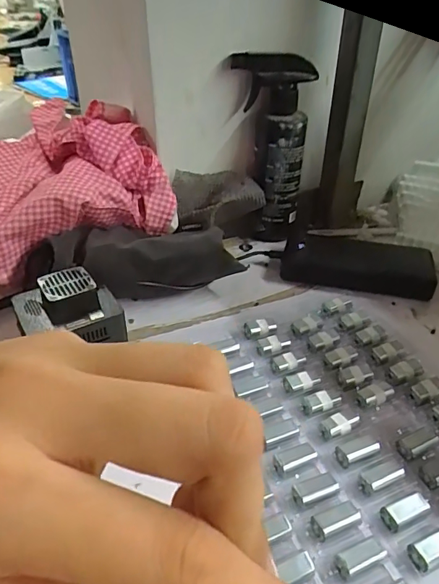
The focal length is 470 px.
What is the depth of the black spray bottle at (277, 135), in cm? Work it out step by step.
Edge pixels: (255, 52), (283, 240)
True size ≈ 21.7 cm
Size in pixels = √((283 − 255)² + (240 − 52)²) = 190 px
Depth = focal length × true size ÷ size in pixels = 470 × 21.7 ÷ 190 = 53.7 cm
